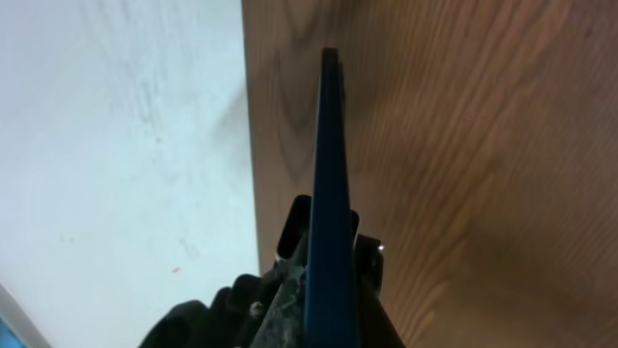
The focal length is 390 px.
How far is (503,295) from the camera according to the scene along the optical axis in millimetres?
391

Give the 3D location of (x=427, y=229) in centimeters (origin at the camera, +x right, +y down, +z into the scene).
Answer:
(13.2, 6.2, 42.6)

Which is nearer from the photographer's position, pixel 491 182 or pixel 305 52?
pixel 491 182

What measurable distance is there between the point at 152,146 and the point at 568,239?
45.2cm

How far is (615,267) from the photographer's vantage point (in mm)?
300

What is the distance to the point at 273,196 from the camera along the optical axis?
0.636 metres

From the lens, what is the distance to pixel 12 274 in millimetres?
429

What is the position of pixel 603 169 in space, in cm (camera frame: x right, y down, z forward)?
(21.6, -0.4, 27.5)

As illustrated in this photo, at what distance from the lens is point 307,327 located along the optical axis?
75 mm

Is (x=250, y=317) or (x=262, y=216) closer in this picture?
(x=250, y=317)

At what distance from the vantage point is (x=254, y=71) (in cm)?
52.1

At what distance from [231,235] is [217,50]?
0.331 metres

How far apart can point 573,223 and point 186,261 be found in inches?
20.99

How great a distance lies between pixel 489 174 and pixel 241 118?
35.5 cm

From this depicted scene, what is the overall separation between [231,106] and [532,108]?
0.379m

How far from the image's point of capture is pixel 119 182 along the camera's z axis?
18.44 inches

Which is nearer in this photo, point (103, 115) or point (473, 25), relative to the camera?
point (473, 25)

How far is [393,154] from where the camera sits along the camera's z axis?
1.356 feet

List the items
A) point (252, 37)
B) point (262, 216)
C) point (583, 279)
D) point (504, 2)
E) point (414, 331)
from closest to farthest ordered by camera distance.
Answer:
point (504, 2) → point (583, 279) → point (252, 37) → point (414, 331) → point (262, 216)

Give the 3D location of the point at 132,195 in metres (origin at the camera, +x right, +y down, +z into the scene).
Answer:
(-0.224, 0.027, 0.492)

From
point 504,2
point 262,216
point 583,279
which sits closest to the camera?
point 504,2

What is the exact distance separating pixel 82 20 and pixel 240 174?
31.4cm

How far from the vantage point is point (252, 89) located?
21.38 inches
